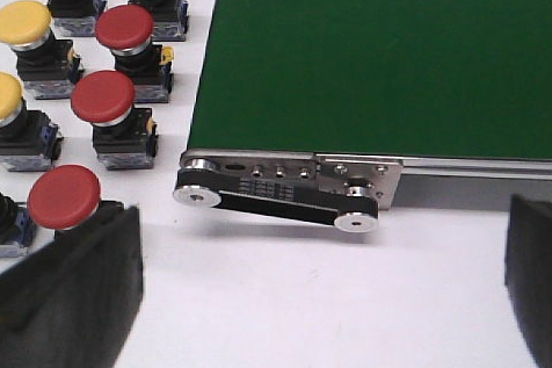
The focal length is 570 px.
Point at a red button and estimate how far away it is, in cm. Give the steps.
Pixel: (65, 194)
Endpoints: (29, 197), (100, 197)
Size in the image = 100 - 29 = 71 px
Real size ≈ 3.8 cm
Depth = focal length · real size / size in the image = 570 · 3.8 / 71 = 30.5 cm
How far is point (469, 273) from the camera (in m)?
0.366
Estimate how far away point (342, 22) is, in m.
0.390
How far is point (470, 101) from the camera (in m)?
0.354
